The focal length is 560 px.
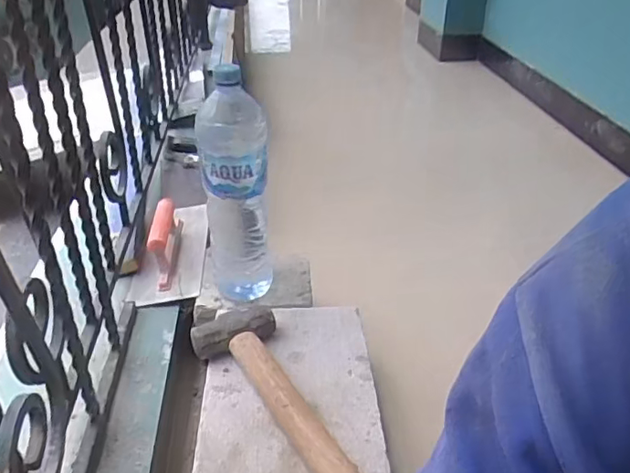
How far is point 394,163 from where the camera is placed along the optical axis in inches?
65.95

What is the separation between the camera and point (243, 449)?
0.569m

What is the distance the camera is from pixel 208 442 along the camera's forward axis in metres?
0.575

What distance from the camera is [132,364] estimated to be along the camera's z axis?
2.253ft

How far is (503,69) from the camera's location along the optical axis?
1.776 meters

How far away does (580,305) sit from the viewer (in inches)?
7.15

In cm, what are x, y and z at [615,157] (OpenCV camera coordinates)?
(79.9, -21.0, 147.4)

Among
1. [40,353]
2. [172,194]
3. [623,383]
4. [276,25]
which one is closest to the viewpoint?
[623,383]

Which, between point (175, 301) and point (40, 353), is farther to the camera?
point (175, 301)

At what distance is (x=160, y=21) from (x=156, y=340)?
71.3 centimetres

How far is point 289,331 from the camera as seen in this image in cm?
72.2

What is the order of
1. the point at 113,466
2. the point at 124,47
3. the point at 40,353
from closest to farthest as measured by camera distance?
the point at 40,353 → the point at 113,466 → the point at 124,47

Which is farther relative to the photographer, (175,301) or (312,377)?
(175,301)

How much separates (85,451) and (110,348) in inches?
5.47

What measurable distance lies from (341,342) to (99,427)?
29.3cm

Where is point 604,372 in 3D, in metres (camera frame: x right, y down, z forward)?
(0.089, 0.042, 0.170)

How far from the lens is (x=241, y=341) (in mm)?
657

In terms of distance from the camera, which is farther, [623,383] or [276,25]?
[276,25]

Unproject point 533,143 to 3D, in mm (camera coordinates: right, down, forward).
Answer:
(619, -263, 1572)

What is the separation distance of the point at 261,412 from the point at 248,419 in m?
0.016

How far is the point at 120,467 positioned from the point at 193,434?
0.167 m

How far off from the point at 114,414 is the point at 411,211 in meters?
1.286

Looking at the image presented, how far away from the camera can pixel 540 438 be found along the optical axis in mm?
177
